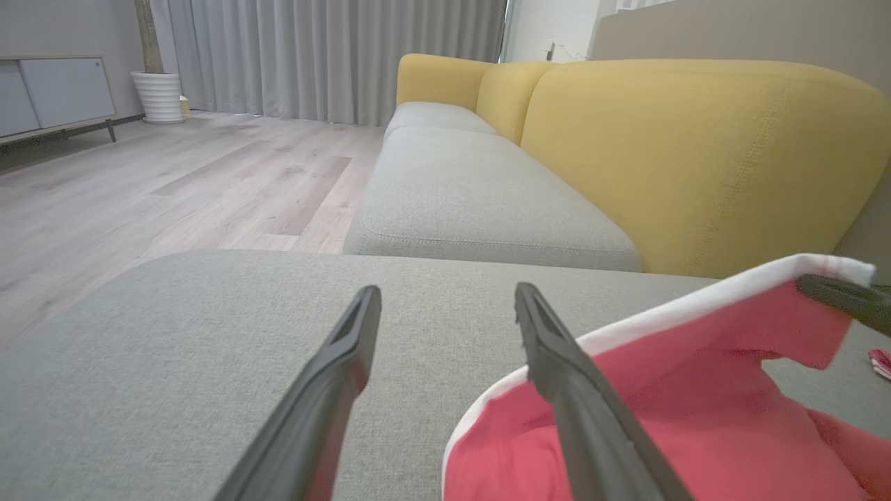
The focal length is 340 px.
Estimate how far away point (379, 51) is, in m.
3.222
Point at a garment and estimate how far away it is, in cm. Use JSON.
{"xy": [731, 325], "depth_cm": 19.0}
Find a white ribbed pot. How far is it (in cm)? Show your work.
Position in the image: (156, 84)
Endpoints: (141, 99), (179, 94)
Apparent size = √((179 - 141)² + (99 - 94)²) = 38 px
Real size ≈ 27.8 cm
Depth = focal length × real size / apparent size = 340 × 27.8 / 38 = 248.7 cm
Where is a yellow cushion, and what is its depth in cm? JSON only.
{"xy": [722, 152], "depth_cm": 54.8}
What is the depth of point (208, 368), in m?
0.247
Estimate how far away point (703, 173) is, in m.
0.577
